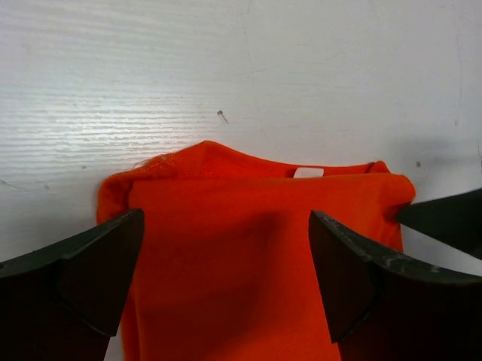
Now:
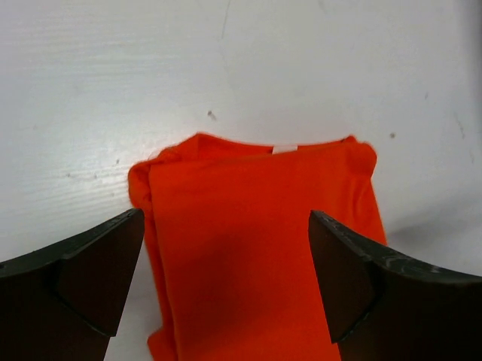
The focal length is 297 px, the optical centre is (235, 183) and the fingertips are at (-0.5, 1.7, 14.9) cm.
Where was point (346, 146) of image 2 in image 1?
[381, 179]
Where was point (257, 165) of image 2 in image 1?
[273, 188]
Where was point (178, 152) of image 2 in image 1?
[175, 164]
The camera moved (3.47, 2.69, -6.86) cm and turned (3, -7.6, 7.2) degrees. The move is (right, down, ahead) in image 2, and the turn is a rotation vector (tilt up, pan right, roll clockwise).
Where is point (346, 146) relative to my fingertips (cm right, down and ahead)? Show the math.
Match in image 1: (381, 179)
Lens distortion: small
Corrected for the turn = (381, 179) rotated by (-3, 7.6, -7.2) degrees = (433, 173)
Parallax in x = 433 - 346 = 87 px
Pixels from centre = 433 - 235 = 198 px
Depth = (focal length × move right - pixels from centre × move ahead) / parallax = (297 × 3.47 - 198 × (-6.86)) / 87 = (1030.59 - (-1358.28)) / 87 = 2388.87 / 87 = 27.5 cm
Right of the camera = (x - centre x) × depth / focal length = (346 - 235) × 27.5 / 297 = 10.3 cm
Down from the camera = (y - centre y) × depth / focal length = (146 - 183) × 27.5 / 297 = -3.4 cm
Offset = (right, down, depth) - fingertips = (10.3, -3.4, 27.5) - (-0.5, 1.7, 14.9) = (10.8, -5.1, 12.6) cm
Would the fingertips close on that exact spot? no
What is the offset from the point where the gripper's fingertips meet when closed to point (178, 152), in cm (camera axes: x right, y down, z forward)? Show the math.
Match in image 1: (175, 164)
Lens distortion: small
Corrected for the turn = (175, 164) rotated by (-3, 7.6, -7.2) degrees = (214, 185)
Parallax in x = 214 - 178 = 36 px
Pixels from centre = 214 - 235 = -21 px
Depth = (focal length × move right - pixels from centre × move ahead) / parallax = (297 × 3.47 - (-21) × (-6.86)) / 36 = (1030.59 - 144.06) / 36 = 886.53 / 36 = 24.6 cm
Right of the camera = (x - centre x) × depth / focal length = (178 - 235) × 24.6 / 297 = -4.7 cm
Down from the camera = (y - centre y) × depth / focal length = (152 - 183) × 24.6 / 297 = -2.6 cm
Offset = (right, down, depth) - fingertips = (-4.7, -2.6, 24.6) - (-0.5, 1.7, 14.9) = (-4.2, -4.3, 9.7) cm
Would the fingertips close on that exact spot? no
